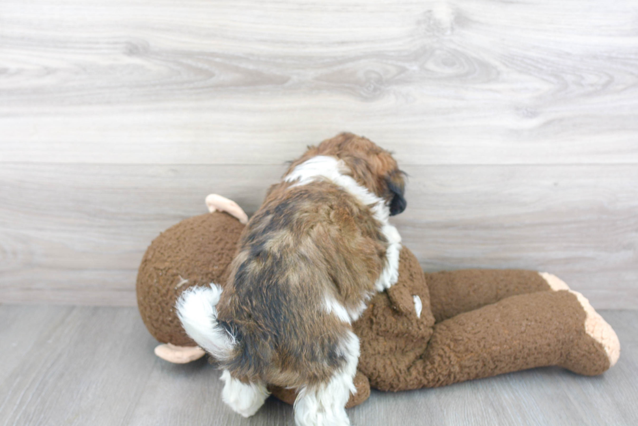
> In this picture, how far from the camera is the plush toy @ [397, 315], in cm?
~61.1 cm
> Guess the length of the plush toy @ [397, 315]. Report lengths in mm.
~540 mm
